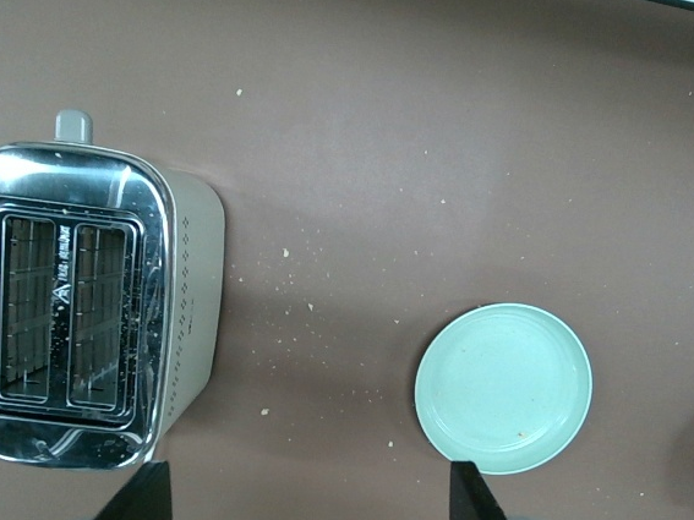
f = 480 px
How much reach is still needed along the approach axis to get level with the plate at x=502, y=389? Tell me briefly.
It's 0.37 meters.
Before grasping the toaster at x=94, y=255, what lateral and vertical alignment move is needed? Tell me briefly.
I'd say 0.18 meters left and 0.07 meters up.
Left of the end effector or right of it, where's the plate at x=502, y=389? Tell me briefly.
Hmm, right.
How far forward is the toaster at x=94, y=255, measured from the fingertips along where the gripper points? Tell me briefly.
Close to 0.20 meters.
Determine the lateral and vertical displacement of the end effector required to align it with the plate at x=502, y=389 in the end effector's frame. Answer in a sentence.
It's 0.19 meters right and 0.08 meters down in the gripper's frame.
